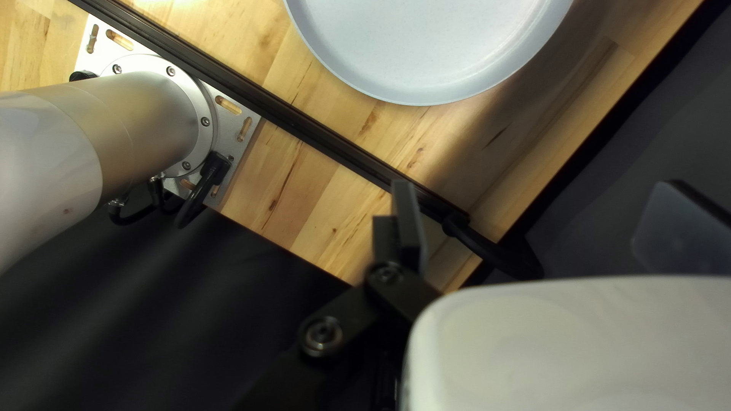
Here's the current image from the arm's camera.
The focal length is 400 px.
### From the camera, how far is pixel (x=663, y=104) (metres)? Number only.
0.36

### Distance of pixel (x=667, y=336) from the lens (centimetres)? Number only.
7

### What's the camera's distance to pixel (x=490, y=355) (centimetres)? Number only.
7

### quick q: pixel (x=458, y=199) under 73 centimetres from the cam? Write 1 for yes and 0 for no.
1

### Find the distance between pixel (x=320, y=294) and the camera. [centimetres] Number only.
48

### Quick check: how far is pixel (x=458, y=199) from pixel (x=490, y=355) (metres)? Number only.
0.37

